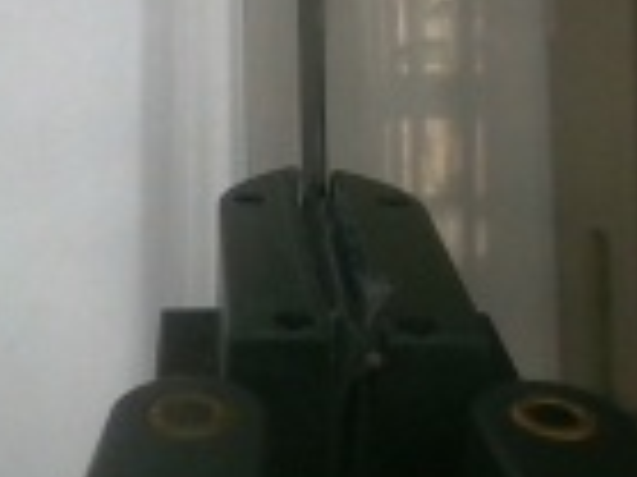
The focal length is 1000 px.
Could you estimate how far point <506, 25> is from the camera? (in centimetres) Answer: 15
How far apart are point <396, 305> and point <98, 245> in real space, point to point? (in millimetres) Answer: 57
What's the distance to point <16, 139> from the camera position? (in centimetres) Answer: 13
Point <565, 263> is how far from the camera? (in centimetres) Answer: 15
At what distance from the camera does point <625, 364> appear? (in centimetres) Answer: 15
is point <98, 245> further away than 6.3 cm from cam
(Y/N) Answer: Y
